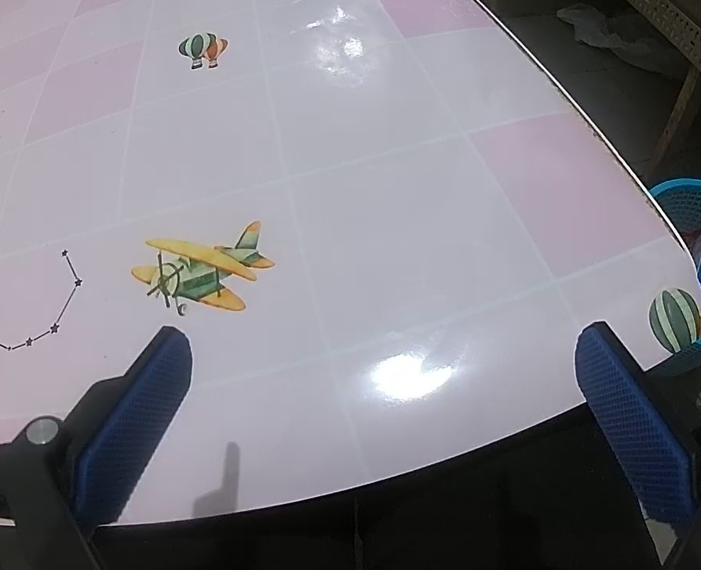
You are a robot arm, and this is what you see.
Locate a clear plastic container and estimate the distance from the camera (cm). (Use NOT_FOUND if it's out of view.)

NOT_FOUND

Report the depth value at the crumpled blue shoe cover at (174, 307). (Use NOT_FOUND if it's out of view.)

NOT_FOUND

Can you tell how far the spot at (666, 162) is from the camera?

Measured from the camera, the spot at (666, 162) is 68.9 cm away.

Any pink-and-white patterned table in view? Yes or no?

Yes.

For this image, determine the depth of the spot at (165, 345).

The distance from the camera to the spot at (165, 345) comes out to 10.2 cm.

